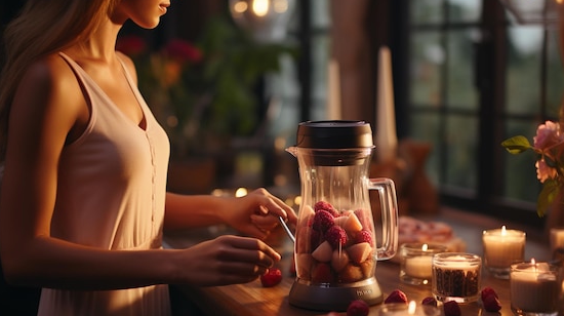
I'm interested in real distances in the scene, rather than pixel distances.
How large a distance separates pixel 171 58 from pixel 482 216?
1768 mm

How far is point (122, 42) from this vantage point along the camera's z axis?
4070mm

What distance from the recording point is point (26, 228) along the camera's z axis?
1516 millimetres

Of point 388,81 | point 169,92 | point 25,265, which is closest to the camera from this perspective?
point 25,265

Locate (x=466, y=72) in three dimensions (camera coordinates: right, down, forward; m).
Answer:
(0.71, -0.33, 3.34)

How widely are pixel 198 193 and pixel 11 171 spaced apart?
202cm

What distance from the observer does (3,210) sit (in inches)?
59.9

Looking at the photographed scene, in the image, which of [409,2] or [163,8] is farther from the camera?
[409,2]

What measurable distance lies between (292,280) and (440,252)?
34 cm

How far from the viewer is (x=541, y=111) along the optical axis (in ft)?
9.56

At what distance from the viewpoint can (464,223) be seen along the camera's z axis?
119 inches

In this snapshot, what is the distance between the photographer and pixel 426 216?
3089 mm

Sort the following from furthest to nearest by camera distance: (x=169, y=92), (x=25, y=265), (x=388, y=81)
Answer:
(x=169, y=92) → (x=388, y=81) → (x=25, y=265)

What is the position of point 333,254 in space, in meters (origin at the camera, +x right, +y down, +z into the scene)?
(0.10, 0.18, 1.65)

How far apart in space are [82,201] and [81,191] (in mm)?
22

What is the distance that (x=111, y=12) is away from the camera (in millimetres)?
1698

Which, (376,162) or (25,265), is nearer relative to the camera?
(25,265)

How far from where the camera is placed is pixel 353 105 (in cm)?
369

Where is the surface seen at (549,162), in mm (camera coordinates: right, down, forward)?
(536, 9, 1737)

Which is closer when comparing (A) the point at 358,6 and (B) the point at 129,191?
(B) the point at 129,191

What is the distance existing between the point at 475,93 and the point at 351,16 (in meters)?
0.67

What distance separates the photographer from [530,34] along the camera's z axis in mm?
2933

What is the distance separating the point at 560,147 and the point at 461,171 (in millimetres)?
1671
